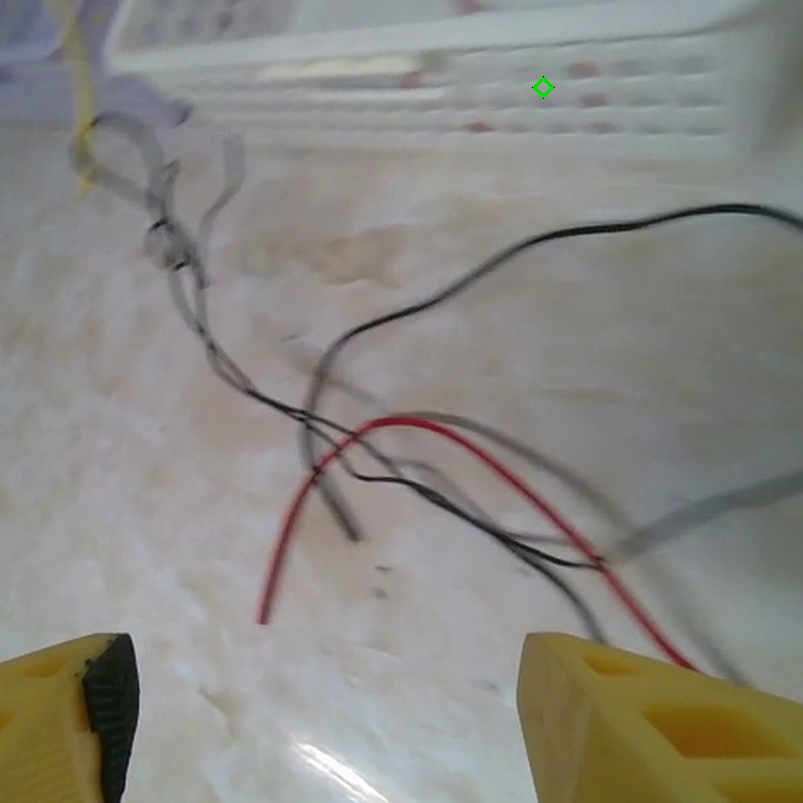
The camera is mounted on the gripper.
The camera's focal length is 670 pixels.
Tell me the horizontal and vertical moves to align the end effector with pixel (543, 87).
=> Jog 0.07 meters to the right and 0.07 meters up.
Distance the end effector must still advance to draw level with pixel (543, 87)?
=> About 0.15 meters.
